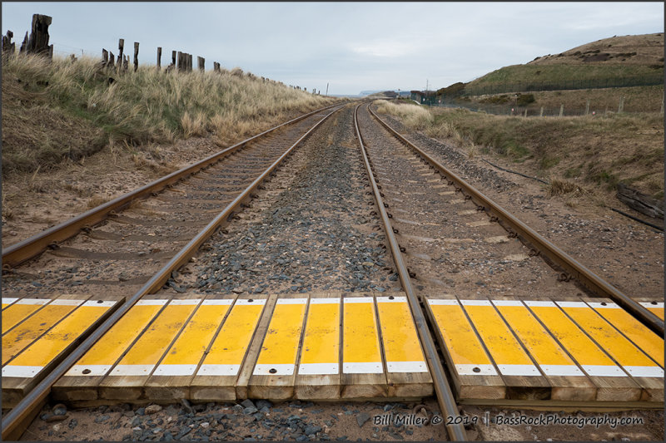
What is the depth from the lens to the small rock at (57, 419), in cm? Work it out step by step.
Opposite edges: (43, 419), (68, 416)
Physical size parallel to the image plane ≈ 14.1 cm
Apparent size = √((68 − 43)² + (419 − 416)²) = 25 px
Focal length ≈ 390 px
Depth = focal length × physical size ÷ apparent size = 390 × 14.1 ÷ 25 = 220.0 cm
